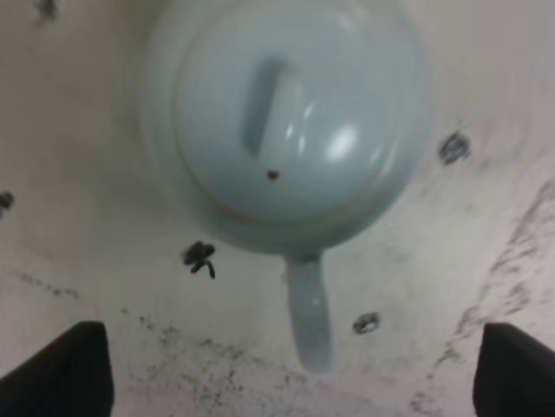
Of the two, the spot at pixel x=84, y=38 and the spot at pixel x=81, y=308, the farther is the spot at pixel x=81, y=308.
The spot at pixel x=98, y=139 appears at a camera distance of 188 millimetres.
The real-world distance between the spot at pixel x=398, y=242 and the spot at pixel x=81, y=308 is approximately 125 millimetres.
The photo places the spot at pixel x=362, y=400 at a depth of 216 millimetres.
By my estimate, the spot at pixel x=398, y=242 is 197 millimetres from the camera.
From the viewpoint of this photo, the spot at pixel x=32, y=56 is 180 millimetres away.
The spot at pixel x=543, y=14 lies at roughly 173 millimetres from the camera.
